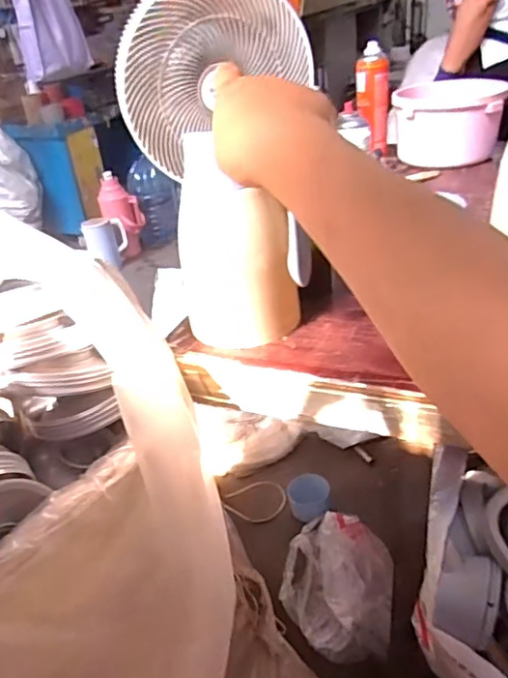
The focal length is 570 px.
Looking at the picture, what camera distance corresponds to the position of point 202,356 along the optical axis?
67.0cm

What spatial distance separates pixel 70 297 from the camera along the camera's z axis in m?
0.61

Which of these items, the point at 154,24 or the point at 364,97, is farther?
the point at 364,97

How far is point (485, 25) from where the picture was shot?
5.692 ft

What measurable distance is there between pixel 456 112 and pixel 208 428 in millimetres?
966

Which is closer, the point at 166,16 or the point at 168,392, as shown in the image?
the point at 168,392

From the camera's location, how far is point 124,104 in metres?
1.04

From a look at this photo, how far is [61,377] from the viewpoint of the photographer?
1.950 ft

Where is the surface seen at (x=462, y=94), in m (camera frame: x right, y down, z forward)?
(0.412, -0.482, 1.175)

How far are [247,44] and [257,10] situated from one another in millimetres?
54

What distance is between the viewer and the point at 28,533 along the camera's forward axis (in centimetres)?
48.3

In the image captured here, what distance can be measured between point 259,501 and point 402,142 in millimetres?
884

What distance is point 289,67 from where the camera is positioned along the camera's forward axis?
1066 mm

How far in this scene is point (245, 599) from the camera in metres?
0.78

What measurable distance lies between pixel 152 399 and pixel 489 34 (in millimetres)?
1690

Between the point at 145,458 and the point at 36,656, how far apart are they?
23.5 centimetres

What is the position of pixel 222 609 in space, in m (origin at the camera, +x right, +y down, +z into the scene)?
(-0.031, 0.268, 0.548)

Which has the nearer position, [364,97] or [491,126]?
[491,126]

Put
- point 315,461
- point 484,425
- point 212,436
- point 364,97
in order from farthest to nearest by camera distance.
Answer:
point 212,436
point 315,461
point 364,97
point 484,425

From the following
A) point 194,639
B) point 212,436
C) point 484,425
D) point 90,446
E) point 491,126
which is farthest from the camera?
point 212,436

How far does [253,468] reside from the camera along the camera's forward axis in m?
1.50

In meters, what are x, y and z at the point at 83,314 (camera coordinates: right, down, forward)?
(-0.180, -0.025, 0.602)

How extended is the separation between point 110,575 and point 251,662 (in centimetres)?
35.2
